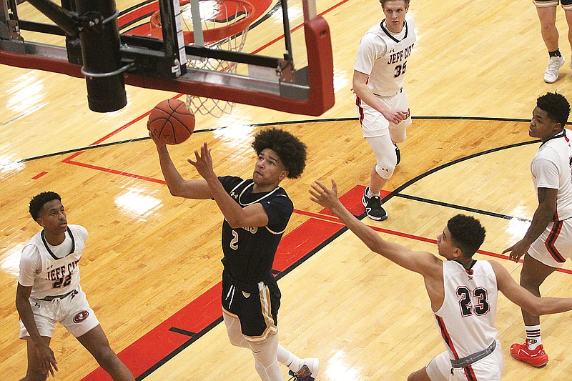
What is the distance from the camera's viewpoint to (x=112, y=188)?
16.1 m

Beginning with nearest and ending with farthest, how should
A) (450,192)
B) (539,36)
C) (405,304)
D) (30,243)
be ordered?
(30,243) < (405,304) < (450,192) < (539,36)

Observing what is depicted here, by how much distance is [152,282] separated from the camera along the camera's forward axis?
528 inches

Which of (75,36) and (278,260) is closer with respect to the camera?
(75,36)

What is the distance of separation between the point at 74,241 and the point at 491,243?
4345mm

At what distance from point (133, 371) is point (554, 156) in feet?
11.4

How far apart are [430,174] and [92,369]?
4969mm

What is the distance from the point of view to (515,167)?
1535cm

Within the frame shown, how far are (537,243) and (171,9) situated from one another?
3450 millimetres

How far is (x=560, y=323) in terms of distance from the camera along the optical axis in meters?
11.6

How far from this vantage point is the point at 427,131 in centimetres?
1690

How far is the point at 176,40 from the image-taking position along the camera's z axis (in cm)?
853

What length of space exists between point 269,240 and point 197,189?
533 millimetres

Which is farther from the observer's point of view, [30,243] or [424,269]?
[30,243]

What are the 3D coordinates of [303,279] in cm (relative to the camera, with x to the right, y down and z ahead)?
(14, 74, 1307)

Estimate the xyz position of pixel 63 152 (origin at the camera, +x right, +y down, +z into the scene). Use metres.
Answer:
(-2.48, -0.42, 17.64)

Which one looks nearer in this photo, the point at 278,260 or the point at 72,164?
the point at 278,260

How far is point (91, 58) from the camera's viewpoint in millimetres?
8441

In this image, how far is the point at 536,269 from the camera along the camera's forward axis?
1072 cm

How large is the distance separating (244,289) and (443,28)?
1250 centimetres

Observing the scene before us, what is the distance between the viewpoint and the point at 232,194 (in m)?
9.57

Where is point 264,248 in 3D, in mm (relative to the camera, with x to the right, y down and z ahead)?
(-131, 347, 9503)

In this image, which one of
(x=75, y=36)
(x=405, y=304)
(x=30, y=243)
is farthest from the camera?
(x=405, y=304)
